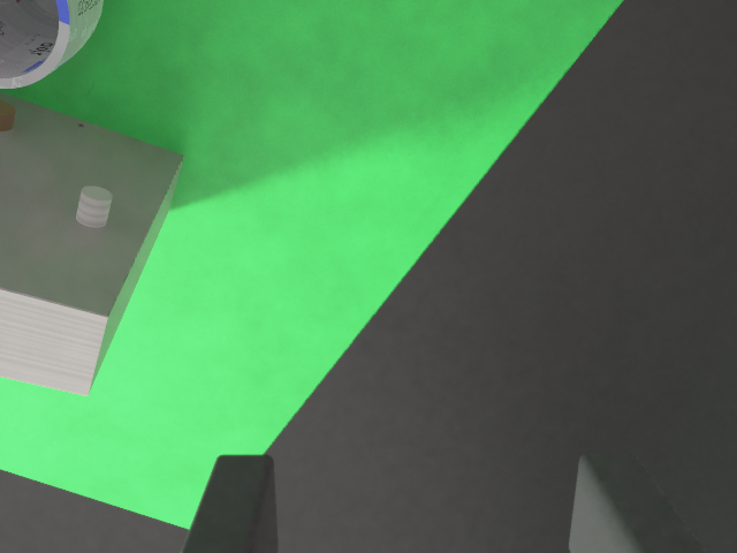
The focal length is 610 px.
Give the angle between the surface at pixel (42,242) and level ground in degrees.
90°
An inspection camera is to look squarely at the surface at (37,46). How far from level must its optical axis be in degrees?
8°
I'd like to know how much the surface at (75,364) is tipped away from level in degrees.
0°
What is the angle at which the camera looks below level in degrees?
59°
